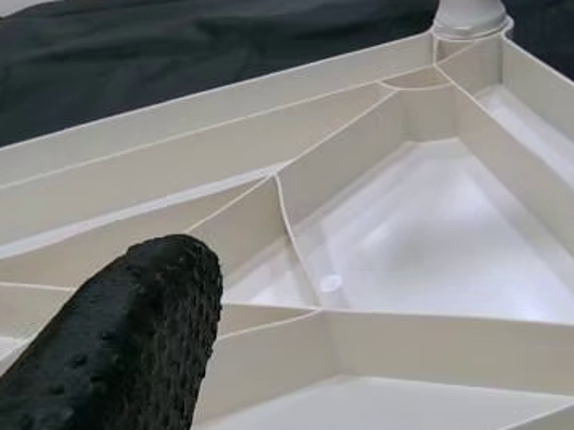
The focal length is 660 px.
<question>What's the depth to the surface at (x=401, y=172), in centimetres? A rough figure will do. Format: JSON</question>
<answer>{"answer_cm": 32}</answer>
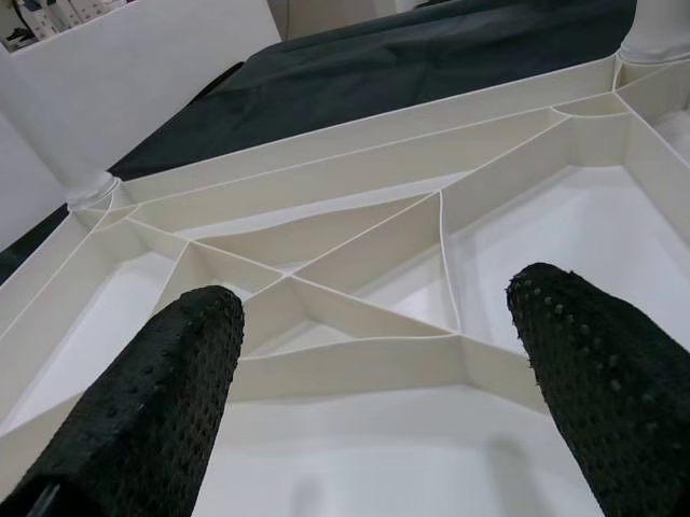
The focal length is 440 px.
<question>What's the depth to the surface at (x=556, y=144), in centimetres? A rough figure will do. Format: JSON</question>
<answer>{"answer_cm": 24}</answer>
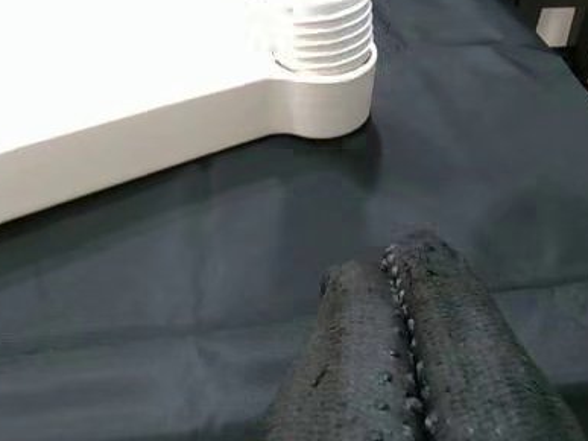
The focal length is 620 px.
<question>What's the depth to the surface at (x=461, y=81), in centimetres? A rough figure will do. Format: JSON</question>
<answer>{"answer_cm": 37}</answer>
